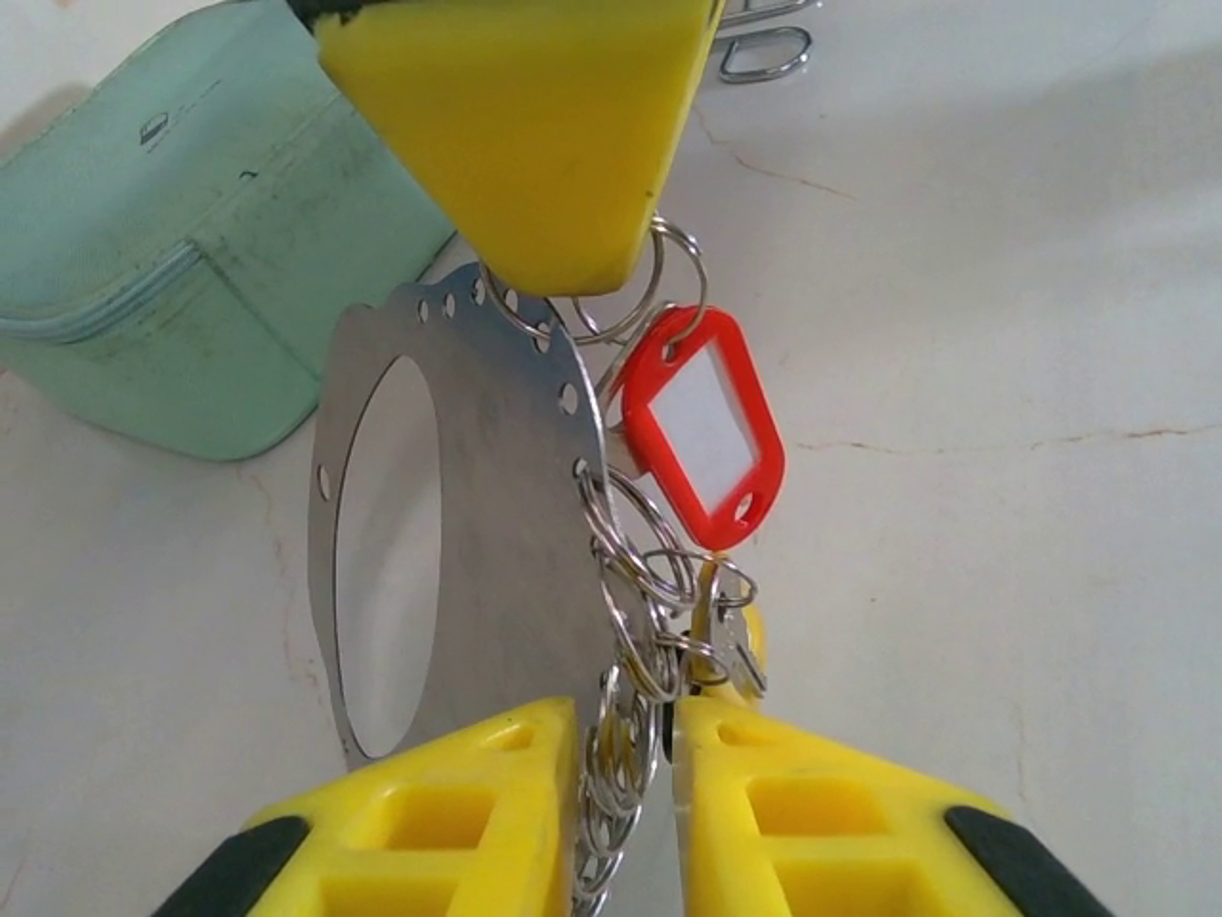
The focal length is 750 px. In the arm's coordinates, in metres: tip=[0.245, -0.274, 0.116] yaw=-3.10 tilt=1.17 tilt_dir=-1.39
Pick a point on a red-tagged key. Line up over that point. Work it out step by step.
Red-tagged key: at (703, 421)
Where the gripper would land: (644, 757)
Error right in the image ~ 0.017 m
Error up in the image ~ 0.036 m
Image right, in the arm's axes = (cos(yaw), sin(yaw)) = (cos(-3.10), sin(-3.10)) = (-0.999, -0.042)
Image up, in the arm's axes = (-sin(yaw), cos(yaw)) = (0.042, -0.999)
Move = error right * image right + error up * image up = 0.017 * (-0.999, -0.042) + 0.036 * (0.042, -0.999) = (-0.015, -0.037) m
Goal = tip + move = (0.245, -0.274) + (-0.015, -0.037) = (0.230, -0.311) m
Length of the move = sqrt((-0.015)**2 + (-0.037)**2) = 0.040 m
Lined up before moving (within 0.02 m)? 0.040 >= 0.02, so no
